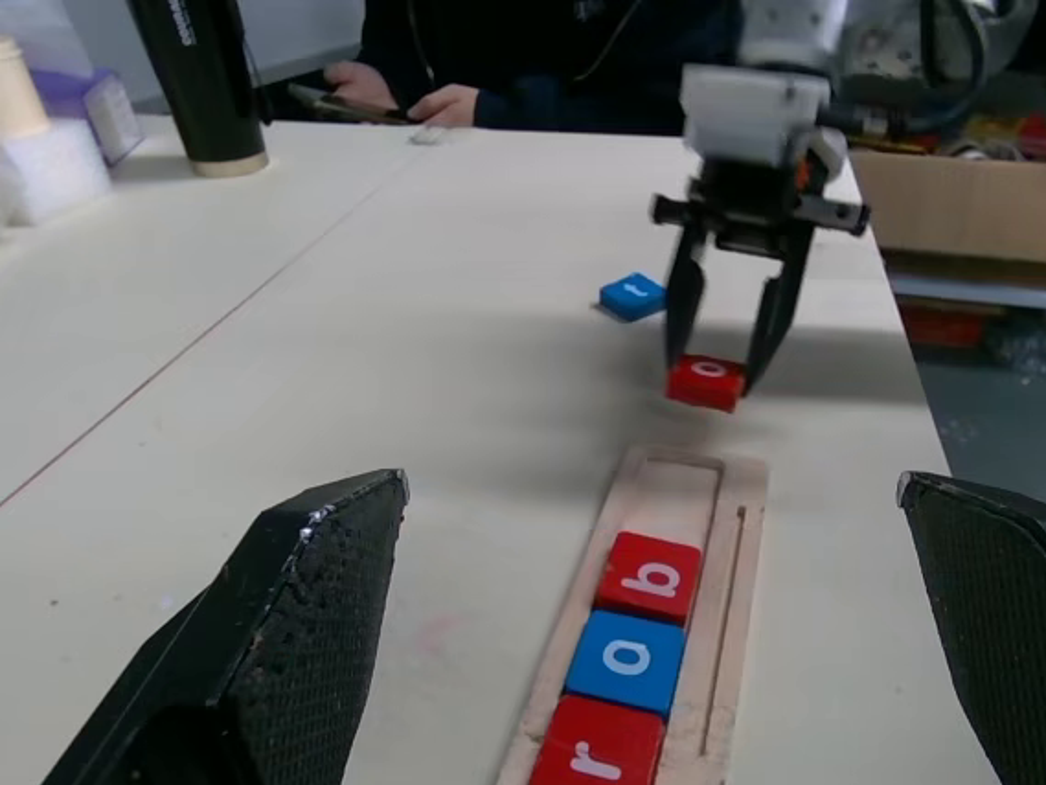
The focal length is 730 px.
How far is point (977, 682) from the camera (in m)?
0.082
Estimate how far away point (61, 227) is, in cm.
56.6
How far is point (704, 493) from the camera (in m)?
0.302
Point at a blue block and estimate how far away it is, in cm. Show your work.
Pixel: (627, 660)
Endpoints: (577, 646), (676, 673)
Size in the image = √((676 − 577)² + (673 − 646)²) = 103 px
True size ≈ 3.3 cm
Distance from the camera = focal length × true size / size in the image = 730 × 3.3 / 103 = 23.4 cm
